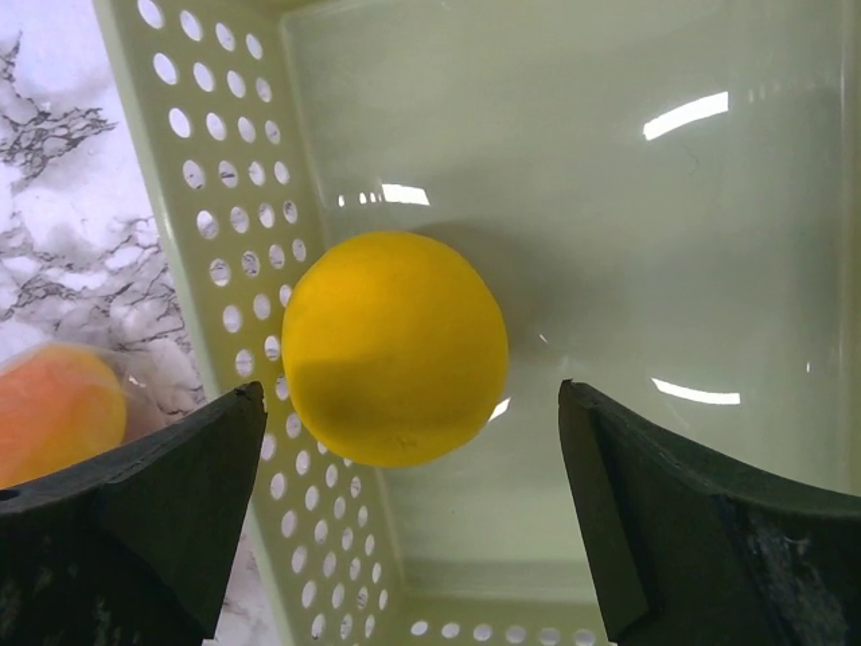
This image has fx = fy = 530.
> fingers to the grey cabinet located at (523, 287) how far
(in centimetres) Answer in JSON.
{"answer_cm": null}
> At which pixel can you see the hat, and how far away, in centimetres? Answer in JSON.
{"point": null, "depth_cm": null}
